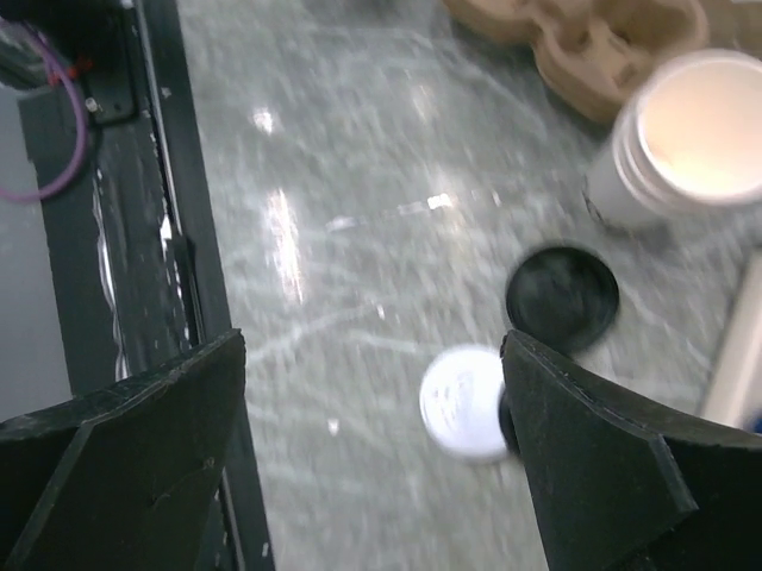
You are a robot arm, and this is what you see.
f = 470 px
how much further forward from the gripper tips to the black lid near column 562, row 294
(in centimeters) ~16.5 cm.
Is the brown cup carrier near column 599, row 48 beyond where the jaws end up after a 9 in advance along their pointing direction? Yes.
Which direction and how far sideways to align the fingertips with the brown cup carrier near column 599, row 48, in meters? Right by 0.181 m.
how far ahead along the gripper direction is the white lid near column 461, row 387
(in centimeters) ~9.6 cm.
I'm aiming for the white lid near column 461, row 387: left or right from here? Right.
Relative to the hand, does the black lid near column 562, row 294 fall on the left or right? Right.
